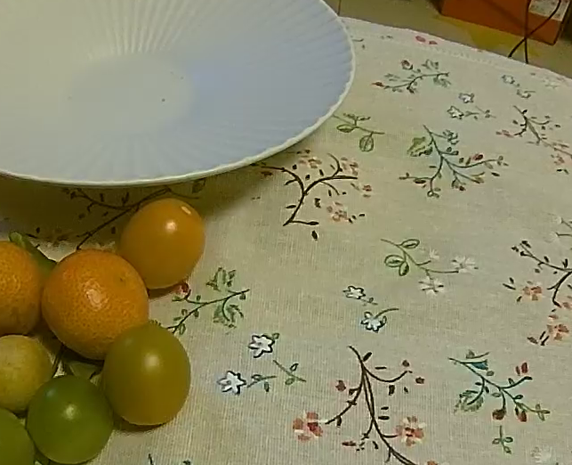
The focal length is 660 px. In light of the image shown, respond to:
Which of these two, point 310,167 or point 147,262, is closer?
point 147,262

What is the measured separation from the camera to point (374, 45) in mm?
390

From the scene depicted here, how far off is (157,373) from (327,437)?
0.199 feet

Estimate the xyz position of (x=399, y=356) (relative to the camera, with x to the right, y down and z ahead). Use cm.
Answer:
(4.2, 4.5, 23.7)

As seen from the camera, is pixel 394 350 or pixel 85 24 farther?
pixel 85 24

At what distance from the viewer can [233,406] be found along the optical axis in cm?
21.3

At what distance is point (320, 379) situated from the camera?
225mm

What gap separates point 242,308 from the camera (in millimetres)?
241

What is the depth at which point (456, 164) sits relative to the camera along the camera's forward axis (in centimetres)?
32.0

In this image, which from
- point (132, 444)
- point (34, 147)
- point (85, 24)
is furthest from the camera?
point (85, 24)

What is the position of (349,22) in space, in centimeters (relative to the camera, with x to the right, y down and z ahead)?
(4.0, -13.4, 40.5)

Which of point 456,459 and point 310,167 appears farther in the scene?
point 310,167

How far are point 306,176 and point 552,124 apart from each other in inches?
6.84

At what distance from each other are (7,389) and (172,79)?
0.193 meters

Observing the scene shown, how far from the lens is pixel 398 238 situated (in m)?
0.283

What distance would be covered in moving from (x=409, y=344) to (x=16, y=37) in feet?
0.821

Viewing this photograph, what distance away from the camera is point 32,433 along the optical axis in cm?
18.8

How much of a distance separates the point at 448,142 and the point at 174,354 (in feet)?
0.633

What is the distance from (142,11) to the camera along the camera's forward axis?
0.354 meters

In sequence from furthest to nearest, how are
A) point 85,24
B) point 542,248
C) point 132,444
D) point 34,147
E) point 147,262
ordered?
point 85,24 → point 542,248 → point 34,147 → point 147,262 → point 132,444

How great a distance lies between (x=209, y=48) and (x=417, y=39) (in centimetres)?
14.1

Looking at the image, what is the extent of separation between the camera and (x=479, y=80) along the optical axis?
0.384m

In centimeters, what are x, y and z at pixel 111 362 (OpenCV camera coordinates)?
(-5.5, 4.0, 20.0)
